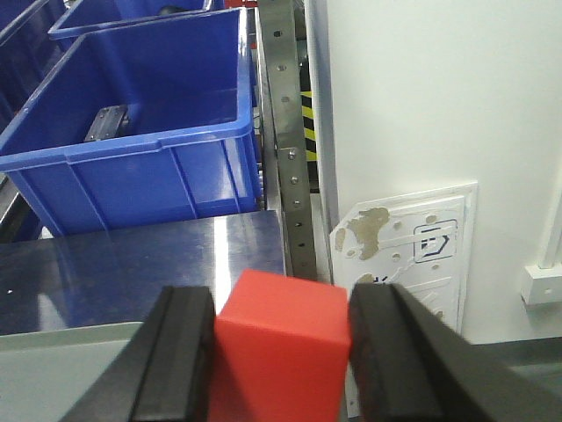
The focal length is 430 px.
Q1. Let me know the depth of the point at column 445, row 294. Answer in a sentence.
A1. The estimated depth of the point at column 445, row 294 from the camera is 105.0 cm.

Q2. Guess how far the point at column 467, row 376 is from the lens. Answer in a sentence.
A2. Seen from the camera, the point at column 467, row 376 lies at a depth of 7.1 cm.

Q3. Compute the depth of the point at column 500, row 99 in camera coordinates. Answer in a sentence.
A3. From the viewpoint of this photo, the point at column 500, row 99 is 81.6 cm away.

